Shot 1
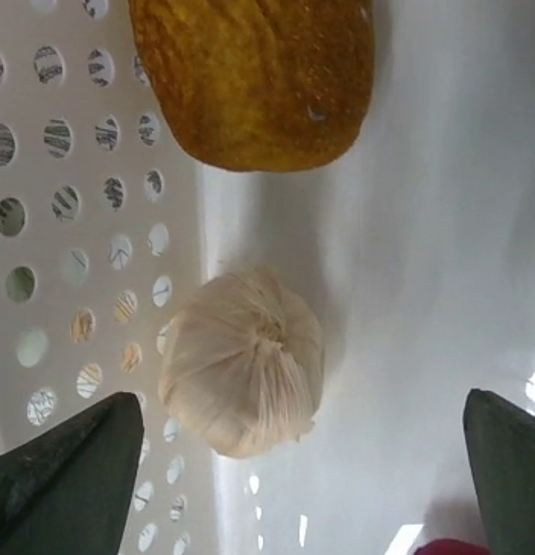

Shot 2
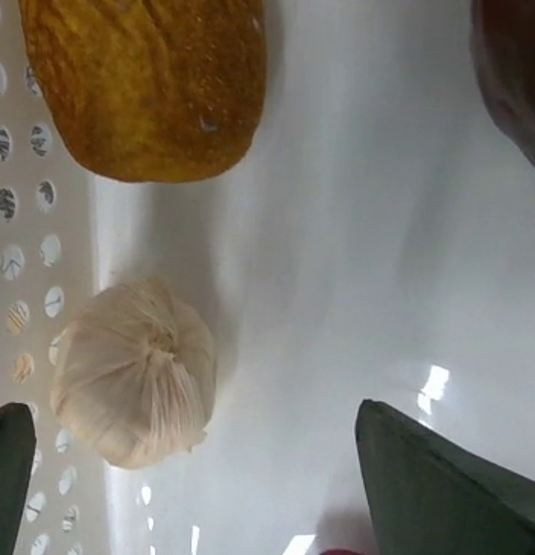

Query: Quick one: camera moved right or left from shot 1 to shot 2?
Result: right
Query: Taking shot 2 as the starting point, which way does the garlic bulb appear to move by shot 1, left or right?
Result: right
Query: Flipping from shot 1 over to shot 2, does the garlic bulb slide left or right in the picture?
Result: left
